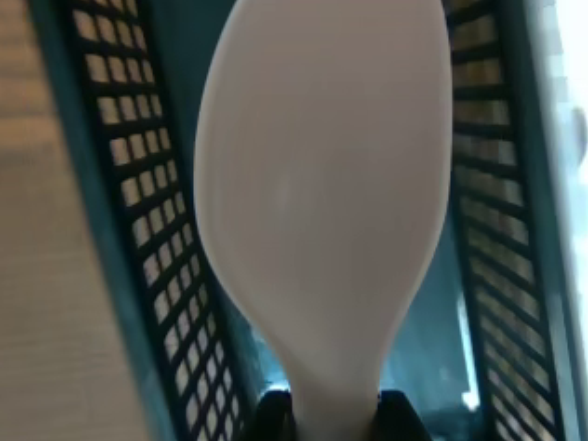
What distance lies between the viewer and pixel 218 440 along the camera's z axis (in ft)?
0.70

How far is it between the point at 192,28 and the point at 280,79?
16.6 cm

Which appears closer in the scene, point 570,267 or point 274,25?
point 274,25

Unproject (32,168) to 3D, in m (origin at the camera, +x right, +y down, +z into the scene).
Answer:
(-0.106, -0.021, 0.250)

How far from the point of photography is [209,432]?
0.20 meters

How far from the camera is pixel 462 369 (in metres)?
0.26

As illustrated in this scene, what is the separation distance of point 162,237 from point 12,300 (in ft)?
0.34

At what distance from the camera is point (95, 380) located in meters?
0.27

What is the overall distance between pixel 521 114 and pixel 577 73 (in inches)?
3.61

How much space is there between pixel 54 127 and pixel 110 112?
0.09m

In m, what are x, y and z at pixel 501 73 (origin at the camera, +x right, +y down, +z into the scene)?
(0.058, -0.041, 0.165)

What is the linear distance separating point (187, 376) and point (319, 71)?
5.57 inches

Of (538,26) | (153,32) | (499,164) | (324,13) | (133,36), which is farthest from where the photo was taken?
(153,32)

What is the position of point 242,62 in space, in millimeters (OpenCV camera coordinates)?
(-6, -20, 78)

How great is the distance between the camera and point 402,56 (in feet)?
0.25

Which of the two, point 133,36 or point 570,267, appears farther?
point 133,36

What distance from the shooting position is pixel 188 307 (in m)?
0.21

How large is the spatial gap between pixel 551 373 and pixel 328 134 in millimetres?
138

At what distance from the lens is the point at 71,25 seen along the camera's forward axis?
0.16 meters

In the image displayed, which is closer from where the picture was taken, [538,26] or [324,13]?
[324,13]

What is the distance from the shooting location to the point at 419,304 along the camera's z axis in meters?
0.25

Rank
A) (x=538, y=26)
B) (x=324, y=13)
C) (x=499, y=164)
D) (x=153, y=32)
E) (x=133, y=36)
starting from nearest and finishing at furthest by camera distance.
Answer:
(x=324, y=13), (x=538, y=26), (x=499, y=164), (x=133, y=36), (x=153, y=32)

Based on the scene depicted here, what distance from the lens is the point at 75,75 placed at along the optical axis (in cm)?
15.7
